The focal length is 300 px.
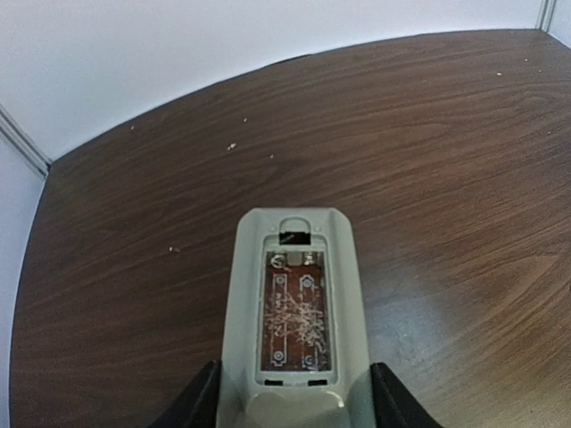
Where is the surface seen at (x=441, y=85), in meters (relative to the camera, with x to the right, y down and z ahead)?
(0.203, -0.189, 0.350)

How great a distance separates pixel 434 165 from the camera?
0.915ft

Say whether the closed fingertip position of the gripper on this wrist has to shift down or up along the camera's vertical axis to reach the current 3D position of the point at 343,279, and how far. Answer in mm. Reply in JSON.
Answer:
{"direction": "up", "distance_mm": 33}

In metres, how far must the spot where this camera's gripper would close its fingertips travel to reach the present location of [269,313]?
0.025

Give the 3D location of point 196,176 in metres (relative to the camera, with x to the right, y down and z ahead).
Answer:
(-0.111, -0.052, 0.329)

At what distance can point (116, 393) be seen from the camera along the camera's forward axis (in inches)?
8.18

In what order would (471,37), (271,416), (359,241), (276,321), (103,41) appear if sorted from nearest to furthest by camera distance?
(271,416)
(276,321)
(359,241)
(103,41)
(471,37)

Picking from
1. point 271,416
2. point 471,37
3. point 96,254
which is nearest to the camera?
point 271,416

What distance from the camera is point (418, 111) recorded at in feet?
1.065

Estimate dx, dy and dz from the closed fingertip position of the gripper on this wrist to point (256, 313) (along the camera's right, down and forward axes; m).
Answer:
(-0.013, -0.024, 0.000)

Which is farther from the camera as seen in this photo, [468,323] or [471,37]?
[471,37]

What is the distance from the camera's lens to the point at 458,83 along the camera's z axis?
1.141 ft

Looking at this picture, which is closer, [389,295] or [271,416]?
[271,416]

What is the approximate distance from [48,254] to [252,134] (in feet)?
1.060

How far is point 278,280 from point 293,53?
0.462 metres

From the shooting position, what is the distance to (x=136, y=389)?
20.9 centimetres

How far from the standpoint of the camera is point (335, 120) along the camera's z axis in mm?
338

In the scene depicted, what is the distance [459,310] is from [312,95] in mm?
309

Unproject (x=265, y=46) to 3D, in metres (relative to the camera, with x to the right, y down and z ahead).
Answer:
(-0.047, -0.293, 0.440)

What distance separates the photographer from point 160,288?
0.850 ft

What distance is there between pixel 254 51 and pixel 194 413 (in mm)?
507

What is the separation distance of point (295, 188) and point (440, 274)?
156 millimetres

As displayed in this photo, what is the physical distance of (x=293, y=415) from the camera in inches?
2.81

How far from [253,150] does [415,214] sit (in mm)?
189

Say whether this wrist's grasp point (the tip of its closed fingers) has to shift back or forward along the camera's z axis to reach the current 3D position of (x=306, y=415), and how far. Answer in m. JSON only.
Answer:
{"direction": "back", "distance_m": 0.022}

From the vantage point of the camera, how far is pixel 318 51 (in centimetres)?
44.7

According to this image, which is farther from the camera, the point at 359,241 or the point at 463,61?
the point at 463,61
